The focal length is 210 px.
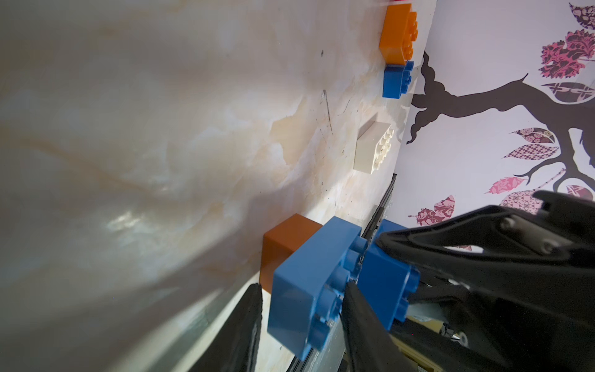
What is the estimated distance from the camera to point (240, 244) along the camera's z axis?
0.288 ft

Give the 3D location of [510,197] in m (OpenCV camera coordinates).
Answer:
(0.553, 0.048, 0.543)

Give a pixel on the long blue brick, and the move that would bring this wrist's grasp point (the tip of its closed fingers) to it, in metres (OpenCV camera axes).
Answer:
(299,253), offset (0.000, -0.019, -0.003)

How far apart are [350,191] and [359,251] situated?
12.8 centimetres

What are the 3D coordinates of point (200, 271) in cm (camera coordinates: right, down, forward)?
(-3.5, 3.0, 7.3)

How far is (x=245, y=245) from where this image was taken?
0.091 meters

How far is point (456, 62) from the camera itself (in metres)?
0.519

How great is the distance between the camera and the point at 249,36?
2.57 inches

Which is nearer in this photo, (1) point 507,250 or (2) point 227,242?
(2) point 227,242

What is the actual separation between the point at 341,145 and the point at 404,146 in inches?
21.74

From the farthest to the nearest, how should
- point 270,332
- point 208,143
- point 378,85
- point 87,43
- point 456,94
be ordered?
1. point 456,94
2. point 378,85
3. point 270,332
4. point 208,143
5. point 87,43

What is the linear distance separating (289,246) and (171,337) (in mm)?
51

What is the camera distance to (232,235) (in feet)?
0.269

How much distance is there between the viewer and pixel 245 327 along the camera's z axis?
7.1cm

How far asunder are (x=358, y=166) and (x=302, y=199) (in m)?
0.106

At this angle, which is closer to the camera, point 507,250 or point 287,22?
point 287,22

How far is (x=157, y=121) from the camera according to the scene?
0.161ft

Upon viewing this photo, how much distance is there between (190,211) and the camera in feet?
0.206
